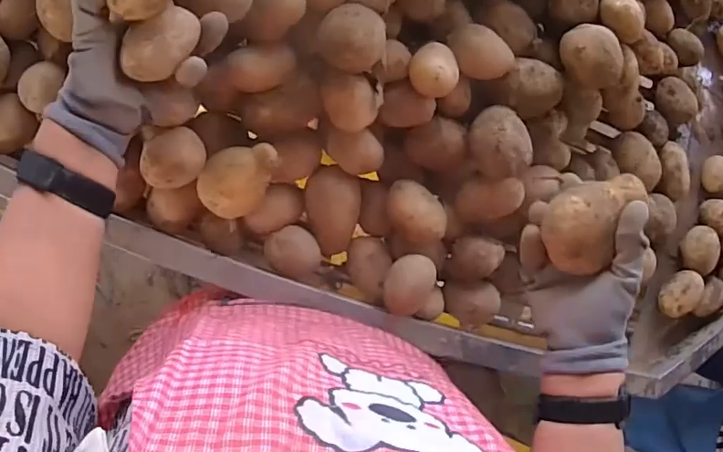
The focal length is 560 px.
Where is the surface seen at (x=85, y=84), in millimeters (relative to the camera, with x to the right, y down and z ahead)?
(-190, -93, 341)

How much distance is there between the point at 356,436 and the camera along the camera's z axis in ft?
0.85

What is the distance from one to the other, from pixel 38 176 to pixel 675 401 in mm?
941

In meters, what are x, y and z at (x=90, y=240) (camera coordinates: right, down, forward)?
(-0.188, 0.015, 0.359)

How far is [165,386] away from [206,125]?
286 mm

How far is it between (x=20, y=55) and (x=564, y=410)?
0.58 metres

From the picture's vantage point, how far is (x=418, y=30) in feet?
1.63

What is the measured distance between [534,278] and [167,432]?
32.3cm

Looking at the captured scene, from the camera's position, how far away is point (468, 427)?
30.5 centimetres

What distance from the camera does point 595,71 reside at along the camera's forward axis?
483 millimetres

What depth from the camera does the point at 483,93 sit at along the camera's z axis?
50.9cm

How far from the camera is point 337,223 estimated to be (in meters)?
0.51

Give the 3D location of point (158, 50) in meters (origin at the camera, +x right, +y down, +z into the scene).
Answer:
(-0.134, -0.113, 0.338)

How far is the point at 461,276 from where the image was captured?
0.54m

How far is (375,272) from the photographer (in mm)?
522

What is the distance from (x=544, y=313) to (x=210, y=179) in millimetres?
293

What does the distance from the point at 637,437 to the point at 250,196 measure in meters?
0.86

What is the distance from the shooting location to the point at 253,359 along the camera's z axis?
30.0cm
